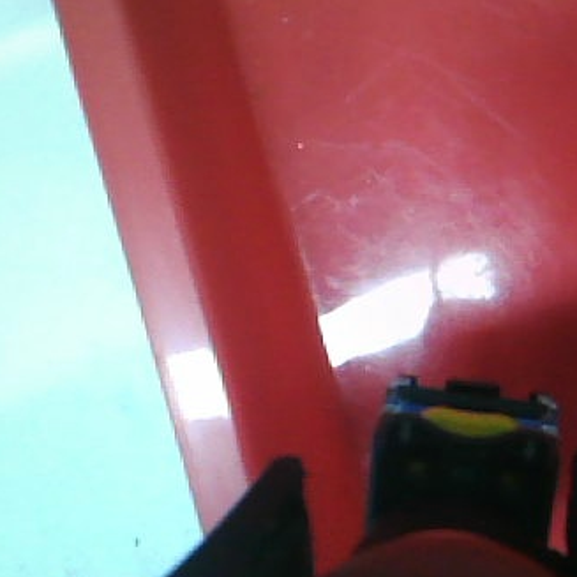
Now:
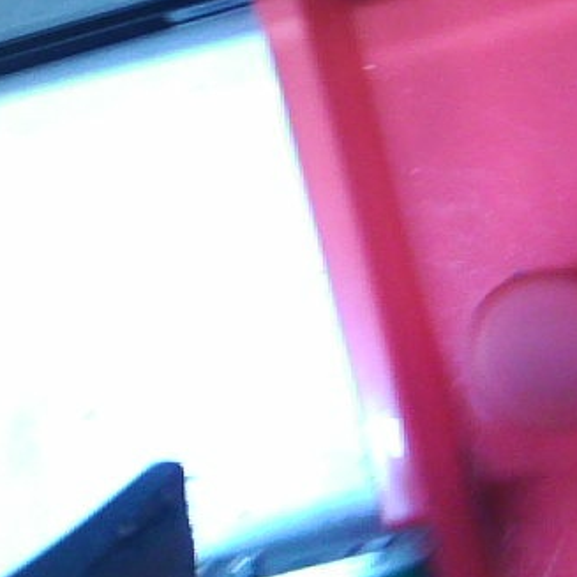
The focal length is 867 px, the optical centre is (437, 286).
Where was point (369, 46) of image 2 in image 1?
out of view
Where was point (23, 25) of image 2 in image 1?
out of view
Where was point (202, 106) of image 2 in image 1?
out of view
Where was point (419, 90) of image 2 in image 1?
[301, 20]
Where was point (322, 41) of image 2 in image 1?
out of view
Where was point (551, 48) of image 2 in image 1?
out of view
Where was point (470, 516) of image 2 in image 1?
out of view
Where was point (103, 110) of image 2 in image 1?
out of view
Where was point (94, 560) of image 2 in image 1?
on the gripper
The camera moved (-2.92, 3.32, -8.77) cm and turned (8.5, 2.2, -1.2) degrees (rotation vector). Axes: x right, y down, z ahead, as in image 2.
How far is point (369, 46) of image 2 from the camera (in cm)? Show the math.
Match in image 1: out of view, so can't triangulate
Depth ≈ 27.9 cm
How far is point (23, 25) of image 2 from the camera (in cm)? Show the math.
Match in image 1: out of view, so can't triangulate
Depth ≈ 25.9 cm
